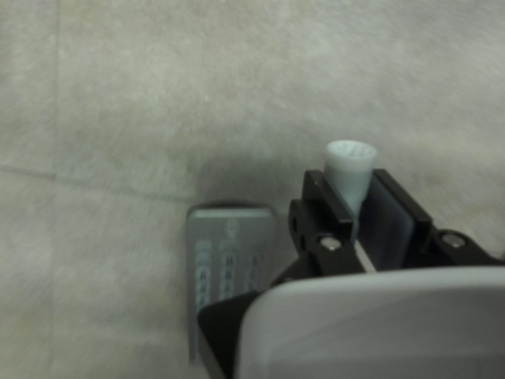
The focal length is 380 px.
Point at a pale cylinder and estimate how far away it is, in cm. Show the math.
Location: (350, 157)
Edges: (323, 173), (368, 184)
Span in pixels = √((368 - 323)² + (184 - 173)²) = 46 px
Real span ≈ 1.8 cm
Distance from the camera = focal length × real span / span in pixels = 380 × 1.8 / 46 = 14.9 cm
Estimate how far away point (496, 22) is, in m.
0.17
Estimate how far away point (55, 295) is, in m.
0.25
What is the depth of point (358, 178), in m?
0.14
